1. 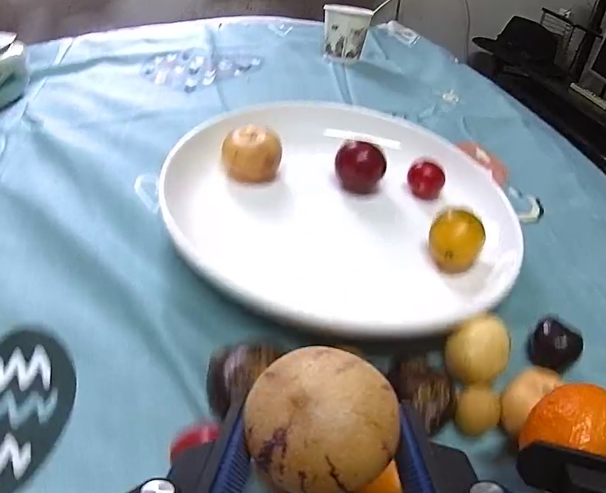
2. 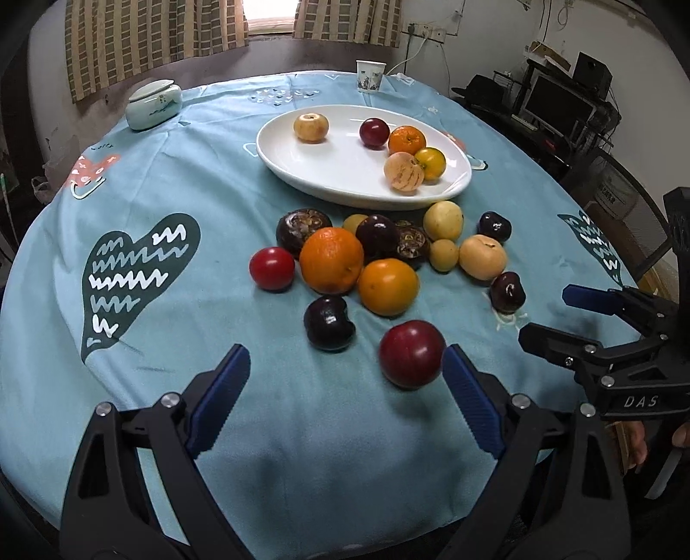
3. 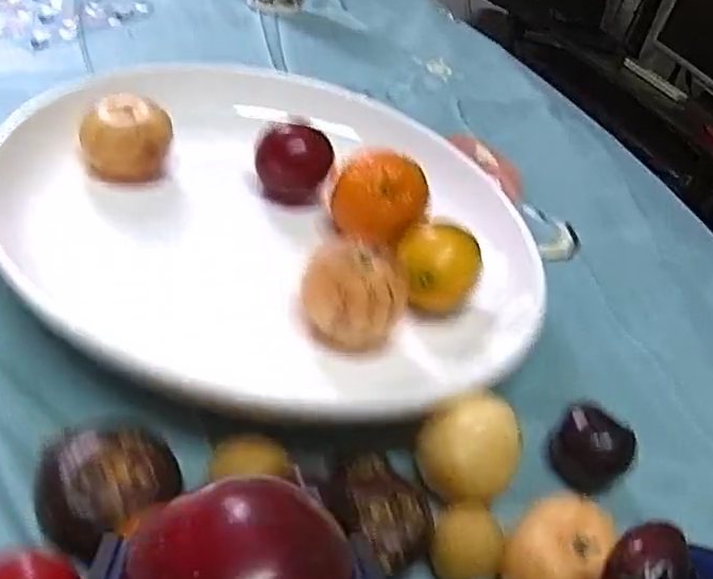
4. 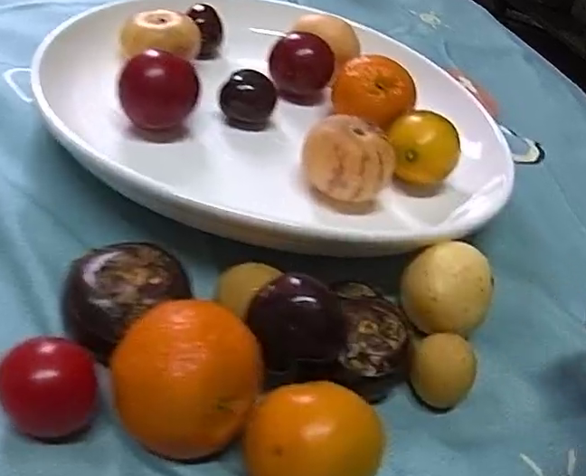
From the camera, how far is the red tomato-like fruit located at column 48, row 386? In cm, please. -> ~13.8 cm
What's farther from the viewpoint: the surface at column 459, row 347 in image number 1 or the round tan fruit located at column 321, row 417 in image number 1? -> The surface at column 459, row 347 in image number 1
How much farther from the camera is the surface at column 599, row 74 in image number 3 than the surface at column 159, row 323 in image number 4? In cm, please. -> 104.6 cm
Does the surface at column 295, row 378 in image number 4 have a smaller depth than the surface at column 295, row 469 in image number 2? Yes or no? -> No
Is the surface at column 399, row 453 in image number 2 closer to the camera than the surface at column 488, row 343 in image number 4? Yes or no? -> Yes
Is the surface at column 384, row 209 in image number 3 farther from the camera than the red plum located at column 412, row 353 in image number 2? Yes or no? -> Yes
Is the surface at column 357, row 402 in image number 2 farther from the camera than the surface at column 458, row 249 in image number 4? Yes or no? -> No
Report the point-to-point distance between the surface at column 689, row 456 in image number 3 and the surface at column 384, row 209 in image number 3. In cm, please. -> ~18.8 cm
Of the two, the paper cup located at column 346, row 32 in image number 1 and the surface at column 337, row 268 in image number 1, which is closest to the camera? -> The surface at column 337, row 268 in image number 1
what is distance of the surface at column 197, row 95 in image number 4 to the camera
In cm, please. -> ~25.7 cm
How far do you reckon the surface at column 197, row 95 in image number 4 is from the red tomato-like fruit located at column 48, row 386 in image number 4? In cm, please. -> ~16.3 cm
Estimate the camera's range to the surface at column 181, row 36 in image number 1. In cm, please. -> ~60.9 cm
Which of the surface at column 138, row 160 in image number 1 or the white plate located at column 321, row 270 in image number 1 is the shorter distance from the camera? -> The white plate located at column 321, row 270 in image number 1
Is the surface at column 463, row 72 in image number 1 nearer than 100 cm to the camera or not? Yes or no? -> Yes
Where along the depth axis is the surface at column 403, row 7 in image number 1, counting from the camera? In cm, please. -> ~119.0 cm
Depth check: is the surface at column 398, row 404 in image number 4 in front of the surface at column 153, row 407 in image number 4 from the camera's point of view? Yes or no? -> No
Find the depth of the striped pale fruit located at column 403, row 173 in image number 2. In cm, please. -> ~24.1 cm
